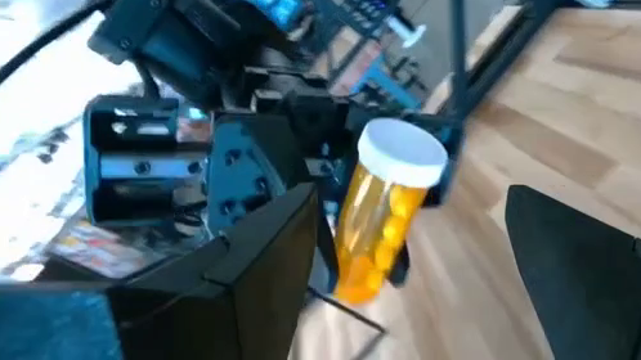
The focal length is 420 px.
The white cap at (x=403, y=156) is located 0.027 m from the end effector's fingertips.
